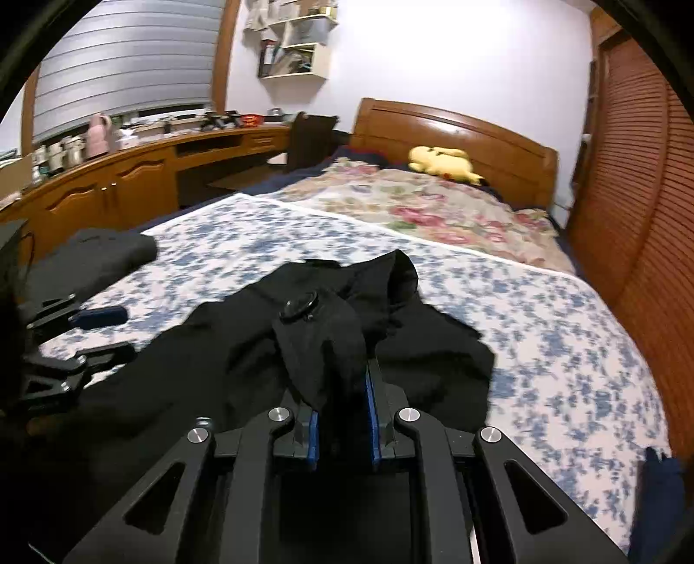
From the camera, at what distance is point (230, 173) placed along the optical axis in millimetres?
1472

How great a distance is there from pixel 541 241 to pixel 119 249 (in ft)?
5.12

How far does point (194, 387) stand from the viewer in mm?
194

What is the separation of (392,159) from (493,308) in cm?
153.9

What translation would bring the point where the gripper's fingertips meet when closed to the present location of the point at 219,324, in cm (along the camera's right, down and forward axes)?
(-12.8, -1.2, 12.2)

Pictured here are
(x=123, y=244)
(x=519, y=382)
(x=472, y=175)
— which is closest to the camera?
(x=519, y=382)

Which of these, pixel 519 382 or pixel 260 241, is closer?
pixel 519 382

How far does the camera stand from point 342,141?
1.70 meters

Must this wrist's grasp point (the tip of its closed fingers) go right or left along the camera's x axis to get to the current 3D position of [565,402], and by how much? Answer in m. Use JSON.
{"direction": "right", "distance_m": 0.366}

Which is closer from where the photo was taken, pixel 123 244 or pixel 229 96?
pixel 123 244

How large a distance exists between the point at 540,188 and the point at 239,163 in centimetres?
199.6

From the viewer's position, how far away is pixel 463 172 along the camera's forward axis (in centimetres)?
147.9

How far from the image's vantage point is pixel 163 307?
0.42m

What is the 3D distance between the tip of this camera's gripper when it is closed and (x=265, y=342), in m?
0.14

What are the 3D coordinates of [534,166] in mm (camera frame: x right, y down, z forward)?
(1259, -896, 1385)

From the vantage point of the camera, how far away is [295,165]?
1.37 m

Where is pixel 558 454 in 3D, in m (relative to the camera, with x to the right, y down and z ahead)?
(0.301, 0.221, 0.258)

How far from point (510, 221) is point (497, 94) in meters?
1.00

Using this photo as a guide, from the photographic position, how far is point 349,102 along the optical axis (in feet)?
5.61

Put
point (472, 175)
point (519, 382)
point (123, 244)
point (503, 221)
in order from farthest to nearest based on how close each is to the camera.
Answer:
1. point (472, 175)
2. point (503, 221)
3. point (123, 244)
4. point (519, 382)

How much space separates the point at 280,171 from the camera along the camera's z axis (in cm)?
150.6

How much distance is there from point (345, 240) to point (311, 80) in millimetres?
1867

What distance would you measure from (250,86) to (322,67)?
0.57m

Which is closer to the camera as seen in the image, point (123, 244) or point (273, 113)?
point (123, 244)

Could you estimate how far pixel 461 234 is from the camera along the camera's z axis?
0.90 metres

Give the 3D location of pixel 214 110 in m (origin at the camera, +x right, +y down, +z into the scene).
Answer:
(-0.924, -1.301, 1.396)

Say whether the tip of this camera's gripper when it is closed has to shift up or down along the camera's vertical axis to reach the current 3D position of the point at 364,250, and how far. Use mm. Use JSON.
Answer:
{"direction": "up", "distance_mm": 161}
